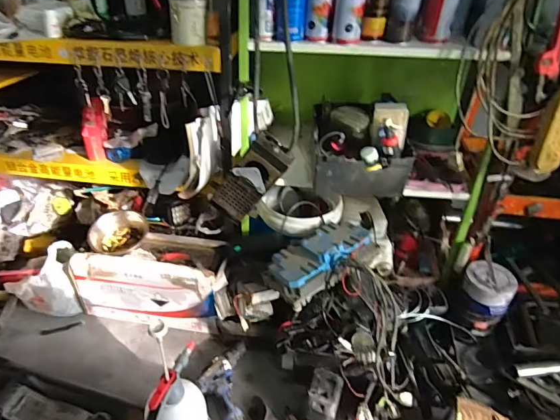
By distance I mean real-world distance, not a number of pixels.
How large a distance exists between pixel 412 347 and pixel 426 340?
0.049 meters

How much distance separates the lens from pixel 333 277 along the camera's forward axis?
1.032 m

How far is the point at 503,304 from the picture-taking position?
3.807 ft

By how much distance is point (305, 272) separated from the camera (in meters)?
1.011

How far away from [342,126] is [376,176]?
203mm

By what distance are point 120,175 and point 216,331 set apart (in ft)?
1.788

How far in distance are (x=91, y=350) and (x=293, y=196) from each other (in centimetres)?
79.3

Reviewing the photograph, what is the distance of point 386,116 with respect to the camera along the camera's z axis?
999 mm

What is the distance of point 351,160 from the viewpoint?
3.327 ft

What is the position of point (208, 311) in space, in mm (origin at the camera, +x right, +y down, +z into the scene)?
(-205, 288, 1157)

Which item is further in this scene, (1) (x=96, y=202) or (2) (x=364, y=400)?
(1) (x=96, y=202)

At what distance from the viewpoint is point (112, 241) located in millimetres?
1200

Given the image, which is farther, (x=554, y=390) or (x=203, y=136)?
(x=554, y=390)

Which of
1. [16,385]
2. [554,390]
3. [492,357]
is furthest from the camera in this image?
[492,357]

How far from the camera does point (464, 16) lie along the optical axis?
3.156 ft

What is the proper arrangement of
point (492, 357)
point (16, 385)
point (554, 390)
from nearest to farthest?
1. point (16, 385)
2. point (554, 390)
3. point (492, 357)

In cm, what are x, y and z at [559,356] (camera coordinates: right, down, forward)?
(76.9, 40.2, 119.6)

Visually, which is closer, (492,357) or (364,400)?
(364,400)

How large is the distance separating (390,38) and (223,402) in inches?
38.28

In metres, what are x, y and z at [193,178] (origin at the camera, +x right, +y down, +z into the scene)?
(-0.224, -0.081, 1.030)

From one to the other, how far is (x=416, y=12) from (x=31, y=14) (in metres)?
0.952

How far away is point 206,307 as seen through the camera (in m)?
1.150

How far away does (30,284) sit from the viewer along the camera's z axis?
1.166 metres
